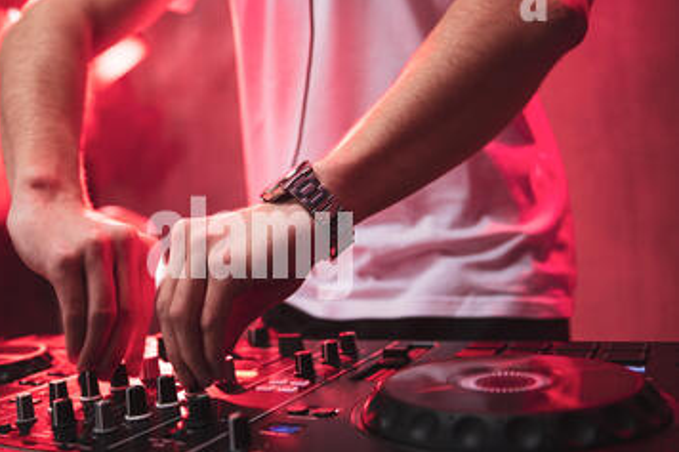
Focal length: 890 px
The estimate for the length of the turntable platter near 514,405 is 19.6cm.
